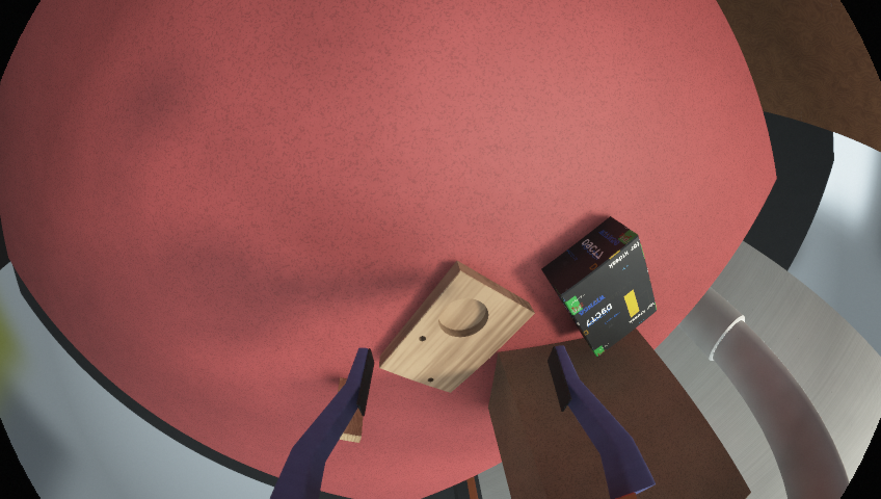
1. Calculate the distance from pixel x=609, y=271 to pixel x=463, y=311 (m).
about 0.101m
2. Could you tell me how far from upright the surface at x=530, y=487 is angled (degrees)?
about 0 degrees
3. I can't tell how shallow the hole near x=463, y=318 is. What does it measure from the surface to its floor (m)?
about 0.007m
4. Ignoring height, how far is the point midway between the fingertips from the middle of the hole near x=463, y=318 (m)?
about 0.027m
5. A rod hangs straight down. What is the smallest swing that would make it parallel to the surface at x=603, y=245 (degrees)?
about 0 degrees
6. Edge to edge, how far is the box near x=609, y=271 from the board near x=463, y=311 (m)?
about 0.021m
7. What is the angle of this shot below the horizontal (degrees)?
about 63 degrees
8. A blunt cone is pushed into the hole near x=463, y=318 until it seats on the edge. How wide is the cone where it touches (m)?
about 0.034m
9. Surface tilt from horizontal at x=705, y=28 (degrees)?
about 0 degrees
